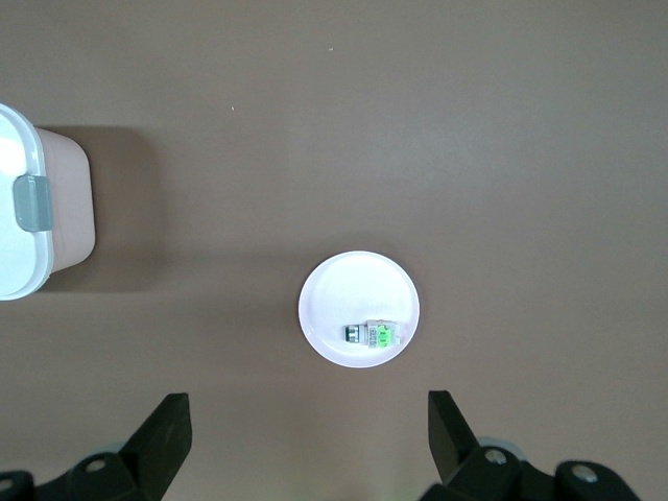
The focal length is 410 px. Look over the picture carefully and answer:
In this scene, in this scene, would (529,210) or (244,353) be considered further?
(244,353)

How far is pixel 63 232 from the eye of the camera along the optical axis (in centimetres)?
53.2

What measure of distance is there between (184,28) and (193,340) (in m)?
0.476

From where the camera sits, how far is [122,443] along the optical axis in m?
0.684

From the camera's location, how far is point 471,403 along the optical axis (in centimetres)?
65.1

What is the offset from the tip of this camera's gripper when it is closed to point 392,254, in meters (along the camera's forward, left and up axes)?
(0.458, -0.098, 0.057)

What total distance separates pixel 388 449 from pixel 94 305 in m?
0.539

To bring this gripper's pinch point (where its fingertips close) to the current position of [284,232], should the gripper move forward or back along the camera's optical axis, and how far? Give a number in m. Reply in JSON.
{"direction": "forward", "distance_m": 0.460}

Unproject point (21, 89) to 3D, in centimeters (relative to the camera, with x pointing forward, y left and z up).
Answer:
(60.7, 47.7, 24.7)

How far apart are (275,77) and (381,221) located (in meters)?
0.265

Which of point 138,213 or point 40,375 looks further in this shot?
point 40,375

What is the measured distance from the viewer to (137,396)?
672 mm

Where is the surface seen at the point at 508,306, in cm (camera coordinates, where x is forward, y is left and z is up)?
(62.6, -26.8, -8.4)

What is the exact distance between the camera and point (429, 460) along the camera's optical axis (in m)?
0.669

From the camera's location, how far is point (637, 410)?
0.642 m

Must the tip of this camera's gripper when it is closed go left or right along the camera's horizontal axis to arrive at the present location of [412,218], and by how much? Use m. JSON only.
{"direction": "right", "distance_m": 0.127}

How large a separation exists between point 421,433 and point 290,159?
489 millimetres

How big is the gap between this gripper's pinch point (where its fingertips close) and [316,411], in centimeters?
54.0

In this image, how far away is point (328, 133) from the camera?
23.61 inches

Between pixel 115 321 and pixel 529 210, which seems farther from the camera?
pixel 115 321

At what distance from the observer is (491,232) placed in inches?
24.06

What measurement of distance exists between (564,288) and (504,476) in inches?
23.92

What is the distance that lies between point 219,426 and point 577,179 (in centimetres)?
68.9

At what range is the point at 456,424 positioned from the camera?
0.123m

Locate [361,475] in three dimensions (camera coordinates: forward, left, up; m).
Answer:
(0.677, -0.043, -0.377)
